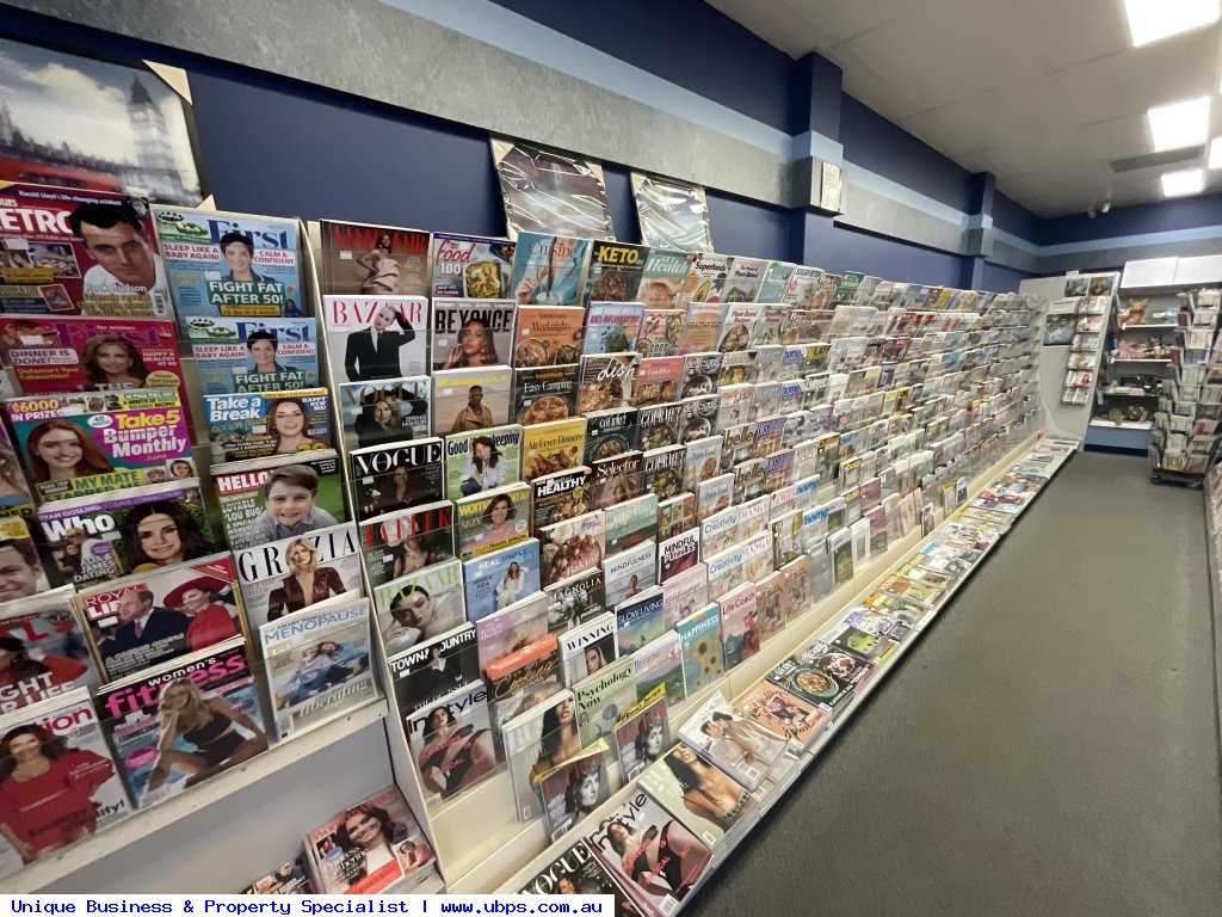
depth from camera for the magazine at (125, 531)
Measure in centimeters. Around 73.1 cm
